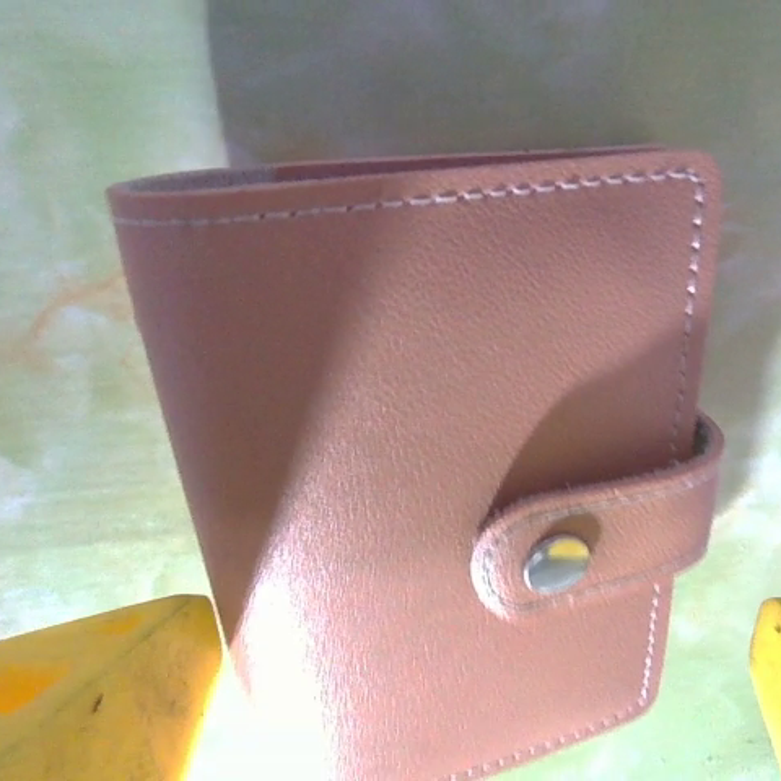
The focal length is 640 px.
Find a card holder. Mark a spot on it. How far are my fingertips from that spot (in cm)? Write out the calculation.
Where the fingertips would meet: at (484, 590), depth ≈ 9.5 cm
Card holder: at (423, 362), depth ≈ 7.7 cm
Ahead = object depth - fingertip depth = 7.7 - 9.5 = -1.8 cm
Right of the fingertips ≈ -0.7 cm
Down from the fingertips ≈ -3.3 cm
Distance = √(ahead² + right² + down²) = √((-1.8)² + (-0.7)² + (-3.3)²) = 3.8 cm
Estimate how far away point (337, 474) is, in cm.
7.9
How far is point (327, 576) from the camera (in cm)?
8.5
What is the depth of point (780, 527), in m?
0.134
